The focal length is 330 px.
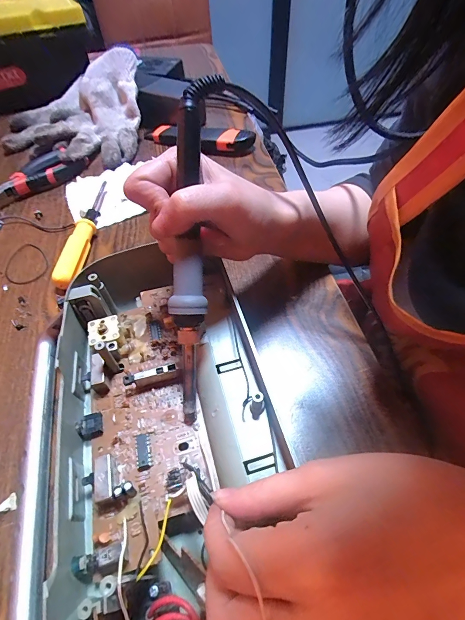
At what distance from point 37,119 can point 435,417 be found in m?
0.628

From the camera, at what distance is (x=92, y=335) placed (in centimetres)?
23.5

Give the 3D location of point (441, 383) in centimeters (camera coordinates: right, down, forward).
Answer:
(15.8, 5.5, 25.4)

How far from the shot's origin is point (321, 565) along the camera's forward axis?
0.100 meters

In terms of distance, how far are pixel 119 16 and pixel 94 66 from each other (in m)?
0.525

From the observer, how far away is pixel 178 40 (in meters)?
1.008

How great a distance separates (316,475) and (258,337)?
146mm

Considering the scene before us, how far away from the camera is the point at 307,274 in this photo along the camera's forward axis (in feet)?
1.018

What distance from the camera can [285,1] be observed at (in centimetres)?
141.8

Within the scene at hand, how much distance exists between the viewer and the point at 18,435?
0.229m

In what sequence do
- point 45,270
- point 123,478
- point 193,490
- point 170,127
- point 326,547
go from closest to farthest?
point 326,547 → point 193,490 → point 123,478 → point 45,270 → point 170,127

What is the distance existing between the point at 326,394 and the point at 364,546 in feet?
0.461

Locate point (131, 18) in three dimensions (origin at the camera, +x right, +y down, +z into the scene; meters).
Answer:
(-0.267, -0.768, 0.883)

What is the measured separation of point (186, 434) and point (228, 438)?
0.032 m

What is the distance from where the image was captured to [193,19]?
1.048m

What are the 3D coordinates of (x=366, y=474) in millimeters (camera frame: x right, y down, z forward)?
(53, 65, 132)

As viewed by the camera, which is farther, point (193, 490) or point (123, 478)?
point (123, 478)

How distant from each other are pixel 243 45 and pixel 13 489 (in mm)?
1663

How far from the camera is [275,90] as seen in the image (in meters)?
1.707

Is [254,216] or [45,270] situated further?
[45,270]

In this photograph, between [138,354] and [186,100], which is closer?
[186,100]

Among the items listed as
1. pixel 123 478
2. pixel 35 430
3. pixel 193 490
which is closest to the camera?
pixel 193 490

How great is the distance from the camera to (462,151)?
17.6 centimetres
